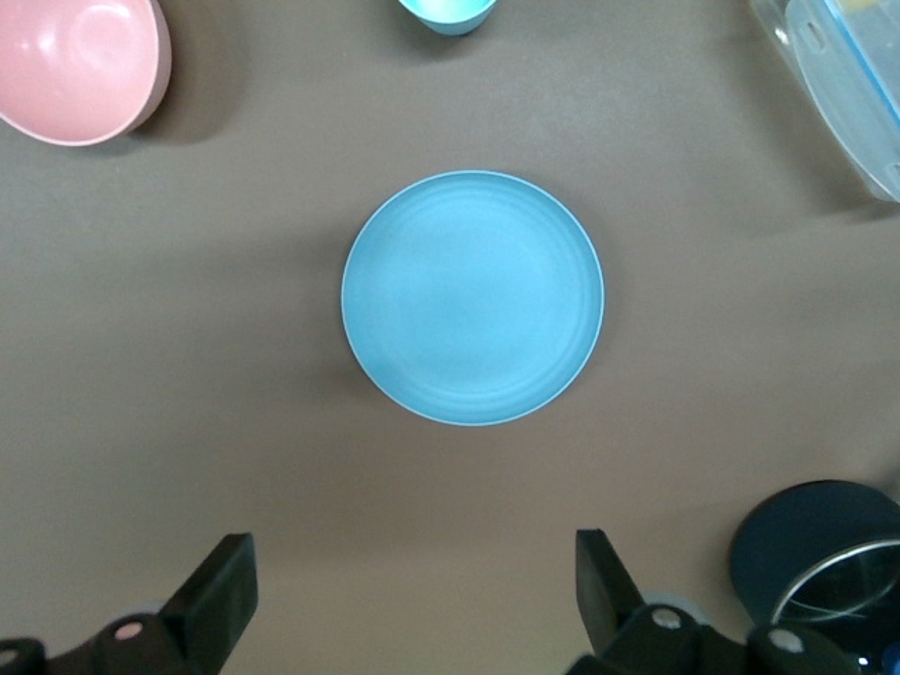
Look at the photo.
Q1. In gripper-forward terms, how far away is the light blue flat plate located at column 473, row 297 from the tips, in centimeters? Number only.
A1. 27.9

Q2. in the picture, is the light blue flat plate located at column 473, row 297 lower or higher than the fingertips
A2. higher

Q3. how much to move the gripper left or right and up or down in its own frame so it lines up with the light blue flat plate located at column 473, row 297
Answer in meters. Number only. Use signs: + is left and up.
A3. [-0.029, 0.062]

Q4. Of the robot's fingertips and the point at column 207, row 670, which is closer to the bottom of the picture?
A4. the point at column 207, row 670

